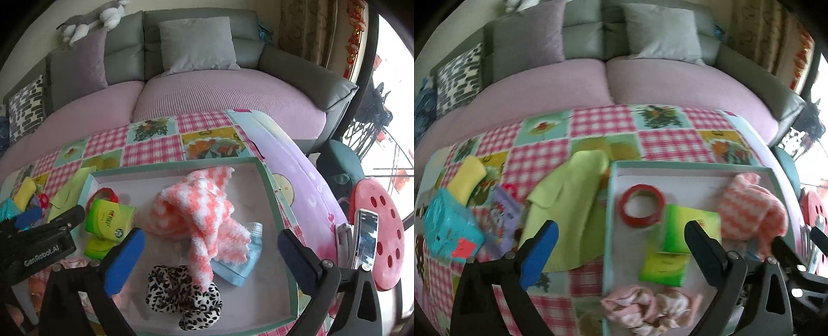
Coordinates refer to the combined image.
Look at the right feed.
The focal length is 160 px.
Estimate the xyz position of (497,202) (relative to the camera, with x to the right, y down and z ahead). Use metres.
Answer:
(-0.151, 0.031, 0.151)

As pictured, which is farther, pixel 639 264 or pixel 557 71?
pixel 557 71

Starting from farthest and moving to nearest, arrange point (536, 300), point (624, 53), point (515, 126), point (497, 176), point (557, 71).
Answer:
point (624, 53) > point (557, 71) > point (515, 126) > point (497, 176) > point (536, 300)

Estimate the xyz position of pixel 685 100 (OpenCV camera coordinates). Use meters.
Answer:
(0.182, -0.215, 0.378)

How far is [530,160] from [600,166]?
0.13 meters

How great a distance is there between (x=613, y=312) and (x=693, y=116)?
1.228ft

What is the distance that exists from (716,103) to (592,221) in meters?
0.48

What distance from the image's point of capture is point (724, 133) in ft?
0.94

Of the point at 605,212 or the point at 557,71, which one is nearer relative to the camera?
the point at 605,212

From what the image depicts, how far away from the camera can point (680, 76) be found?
46.1 cm

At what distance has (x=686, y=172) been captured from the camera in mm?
213

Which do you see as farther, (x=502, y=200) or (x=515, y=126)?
(x=515, y=126)

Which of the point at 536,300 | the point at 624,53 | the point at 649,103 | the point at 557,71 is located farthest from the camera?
the point at 624,53

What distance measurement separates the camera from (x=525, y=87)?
0.42 meters

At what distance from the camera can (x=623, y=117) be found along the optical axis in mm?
301

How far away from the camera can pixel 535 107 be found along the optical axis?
0.35m

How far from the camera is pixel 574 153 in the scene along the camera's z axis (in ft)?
0.82

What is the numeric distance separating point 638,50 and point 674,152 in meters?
0.61

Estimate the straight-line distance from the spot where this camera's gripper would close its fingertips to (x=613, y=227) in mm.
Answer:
56

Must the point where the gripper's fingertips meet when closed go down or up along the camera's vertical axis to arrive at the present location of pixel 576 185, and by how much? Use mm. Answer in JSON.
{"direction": "up", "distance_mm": 24}

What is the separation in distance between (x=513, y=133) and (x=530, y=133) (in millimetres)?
49

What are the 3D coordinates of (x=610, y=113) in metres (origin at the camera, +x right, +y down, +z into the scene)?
(-0.021, -0.133, 0.308)

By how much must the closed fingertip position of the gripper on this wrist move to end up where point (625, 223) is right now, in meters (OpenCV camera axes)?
(0.006, 0.020, 0.056)

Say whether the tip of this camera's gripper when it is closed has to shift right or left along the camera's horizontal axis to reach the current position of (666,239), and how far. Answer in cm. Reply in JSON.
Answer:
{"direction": "right", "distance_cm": 4.1}

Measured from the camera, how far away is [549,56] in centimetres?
51.5

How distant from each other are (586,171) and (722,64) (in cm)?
106.7

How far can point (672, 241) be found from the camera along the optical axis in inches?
5.05
